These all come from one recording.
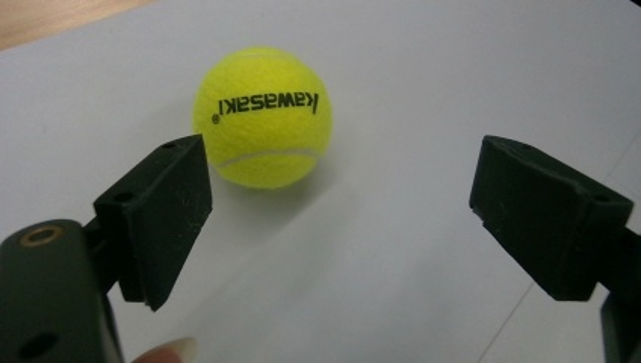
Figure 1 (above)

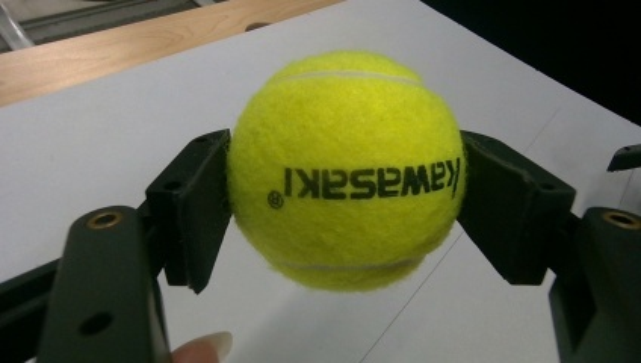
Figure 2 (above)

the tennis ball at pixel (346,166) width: 0.05 meters
